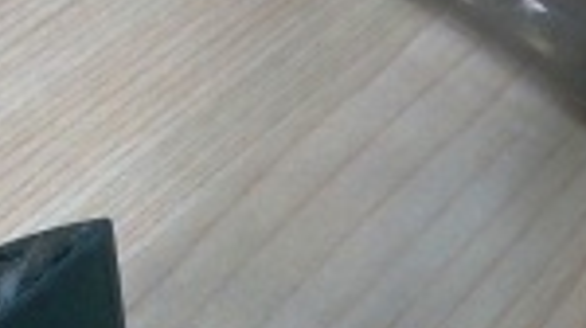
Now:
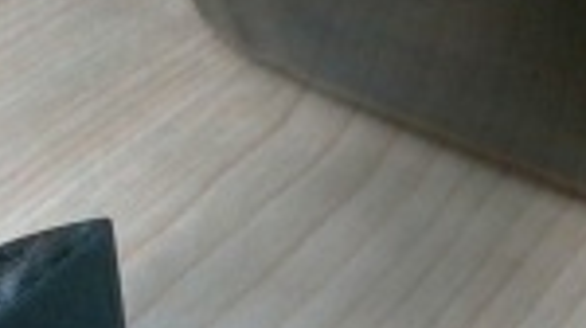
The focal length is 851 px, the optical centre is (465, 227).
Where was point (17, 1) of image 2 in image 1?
out of view
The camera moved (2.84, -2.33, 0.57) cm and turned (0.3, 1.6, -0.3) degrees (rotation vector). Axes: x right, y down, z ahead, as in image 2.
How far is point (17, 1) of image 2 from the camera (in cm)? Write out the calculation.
Same point in image 1: out of view, so can't triangulate
Depth by eye ~ 15.8 cm
